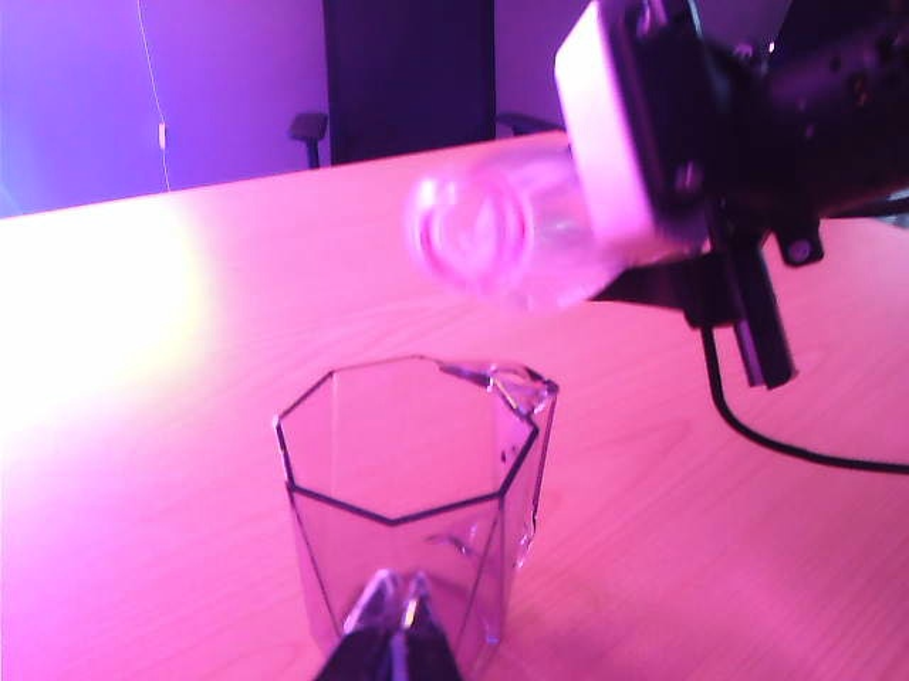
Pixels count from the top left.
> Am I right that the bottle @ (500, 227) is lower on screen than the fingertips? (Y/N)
N
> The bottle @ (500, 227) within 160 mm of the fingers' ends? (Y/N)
Y
